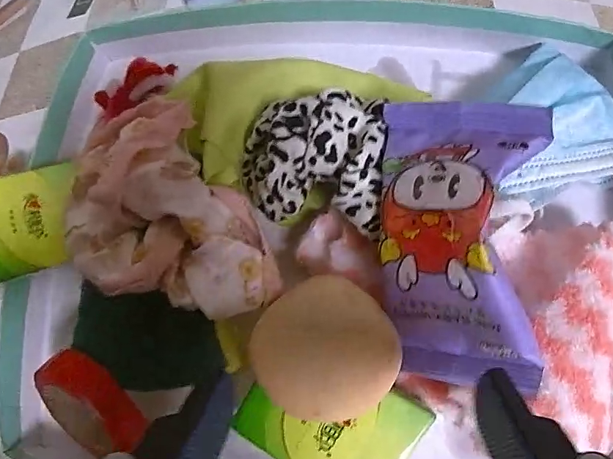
Operator: For the pale blue face mask to be kept by the crop, which half of the frame should be trimmed off, left or right?
Robot: left
Operator: Dragging the mouse pointer from the pale blue face mask to the round beige makeup sponge in this image, which way would it move, right or left?
Robot: left
Operator: Using the usual image convention with the origin at the top-left corner, which has a greater row index: the round beige makeup sponge or the pale blue face mask?
Robot: the round beige makeup sponge
Operator: Moving your eyes upward from the bottom of the picture, which do you hit first: the round beige makeup sponge or the pale blue face mask?
Robot: the round beige makeup sponge
